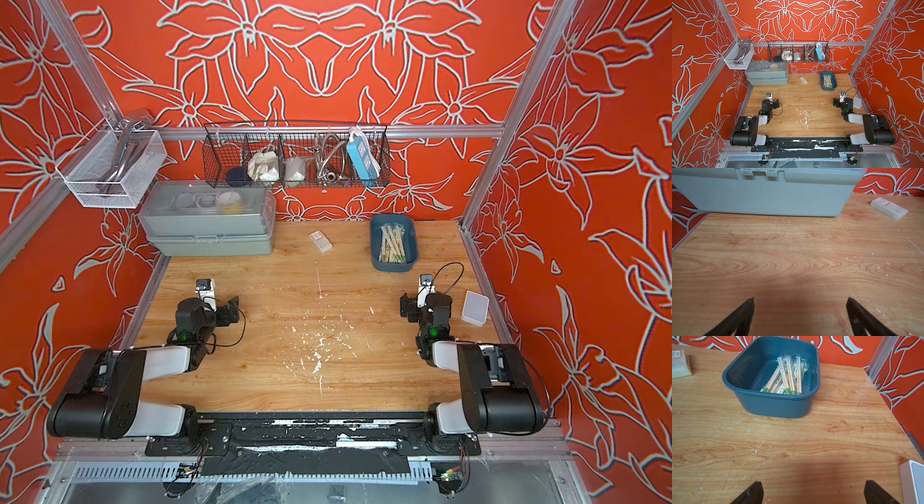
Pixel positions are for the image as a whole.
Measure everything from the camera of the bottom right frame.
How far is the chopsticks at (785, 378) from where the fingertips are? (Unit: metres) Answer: The chopsticks at (785, 378) is 0.268m away.
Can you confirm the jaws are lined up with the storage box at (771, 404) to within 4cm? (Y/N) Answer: N
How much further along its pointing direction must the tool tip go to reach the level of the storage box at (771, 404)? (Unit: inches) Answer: Still 4.9in.
